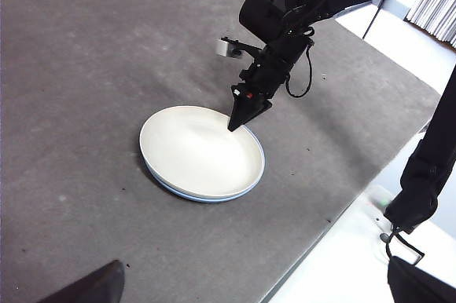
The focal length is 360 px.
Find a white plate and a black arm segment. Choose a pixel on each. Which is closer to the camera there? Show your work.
White plate: at (200, 146), depth ~ 60.8 cm
Black arm segment: at (440, 135), depth ~ 51.9 cm
Compare the depths: 51.9 < 60.8
Closer: black arm segment
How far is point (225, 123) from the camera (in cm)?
64.8
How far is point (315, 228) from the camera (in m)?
0.58
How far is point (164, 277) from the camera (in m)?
0.47
